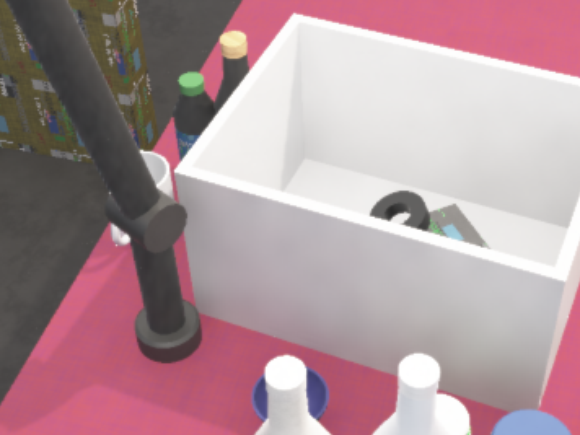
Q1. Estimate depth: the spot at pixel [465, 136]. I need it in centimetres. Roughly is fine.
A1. That's 125 centimeters.

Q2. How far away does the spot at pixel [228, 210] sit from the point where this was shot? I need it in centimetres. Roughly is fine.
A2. Estimated at 107 centimeters.

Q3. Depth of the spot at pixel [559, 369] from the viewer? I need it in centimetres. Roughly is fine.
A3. 114 centimeters.

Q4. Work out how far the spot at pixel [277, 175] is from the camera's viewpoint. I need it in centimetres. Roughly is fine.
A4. Around 131 centimeters.

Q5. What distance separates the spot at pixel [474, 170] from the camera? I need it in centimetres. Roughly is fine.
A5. 128 centimeters, roughly.

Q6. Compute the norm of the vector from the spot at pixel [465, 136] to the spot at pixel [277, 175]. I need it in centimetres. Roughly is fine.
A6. Approximately 24 centimeters.

